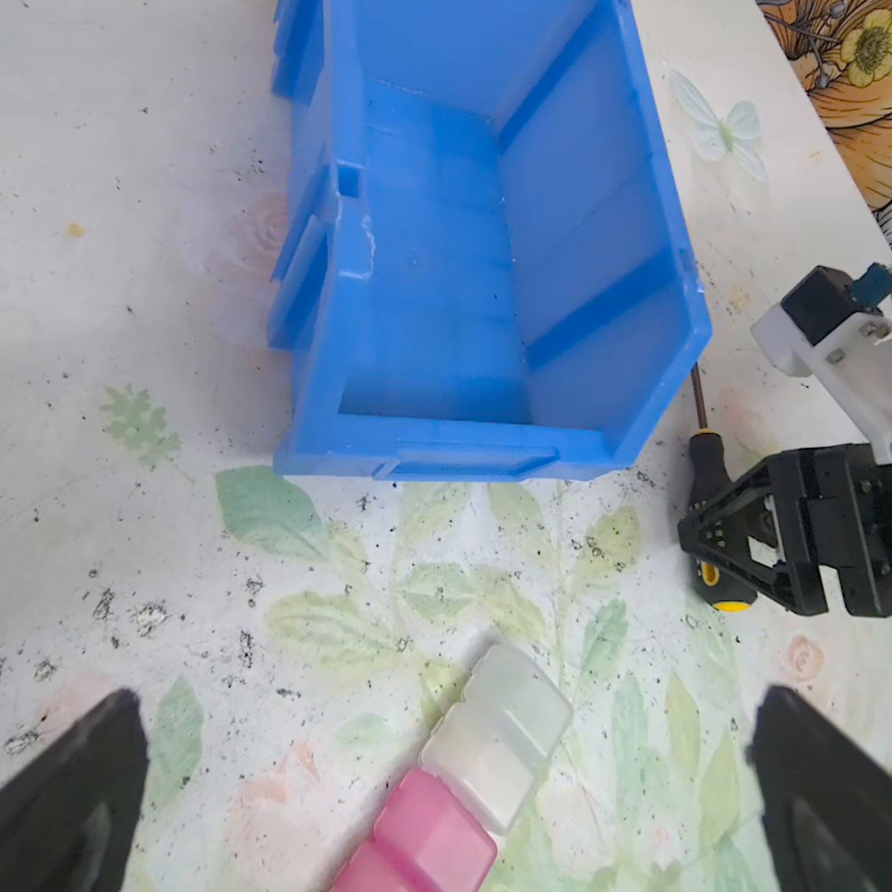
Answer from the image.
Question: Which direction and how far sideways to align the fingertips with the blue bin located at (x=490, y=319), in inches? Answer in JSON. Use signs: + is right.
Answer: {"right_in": 0.6}

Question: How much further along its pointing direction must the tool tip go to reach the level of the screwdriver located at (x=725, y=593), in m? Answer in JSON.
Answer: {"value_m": 0.178}

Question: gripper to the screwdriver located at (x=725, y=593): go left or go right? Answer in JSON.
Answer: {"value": "right"}

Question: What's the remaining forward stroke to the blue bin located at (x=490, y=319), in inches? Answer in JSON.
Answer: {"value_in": 9.6}

